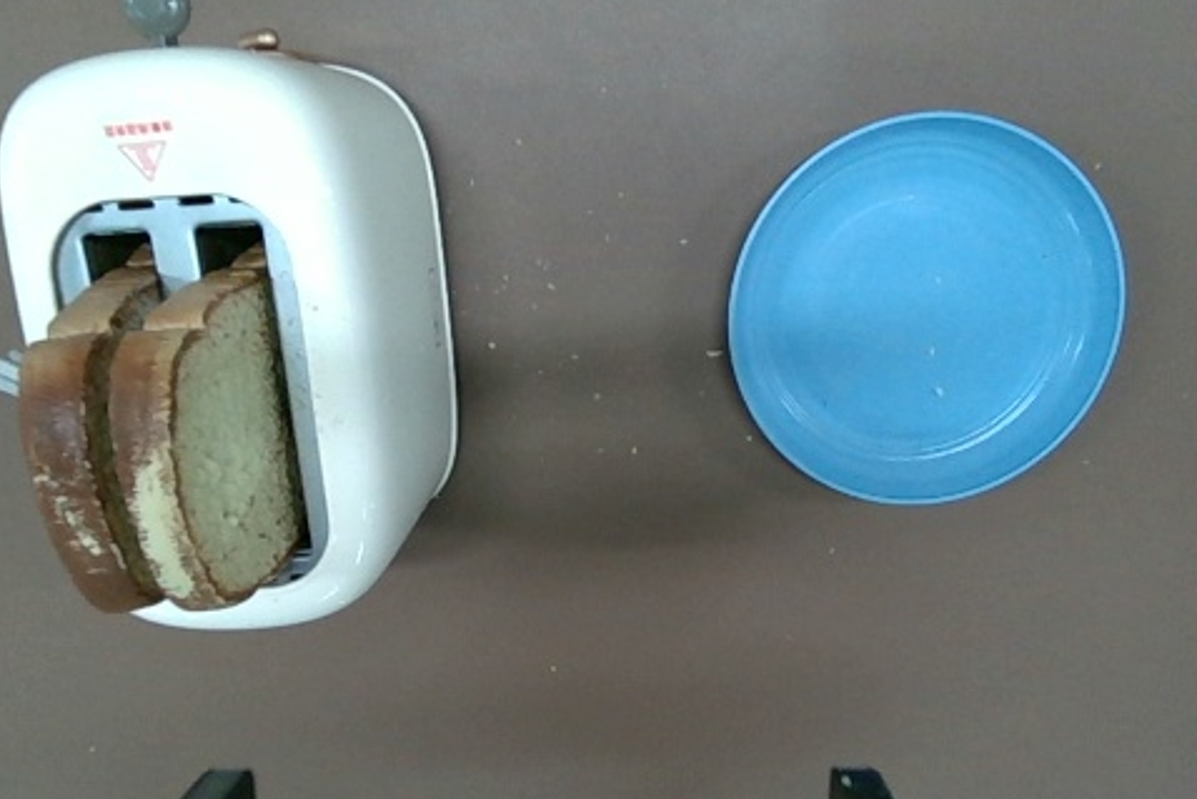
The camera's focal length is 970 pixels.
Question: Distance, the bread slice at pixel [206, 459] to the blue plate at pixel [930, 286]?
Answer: 14.1 inches

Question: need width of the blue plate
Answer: 7.7 inches

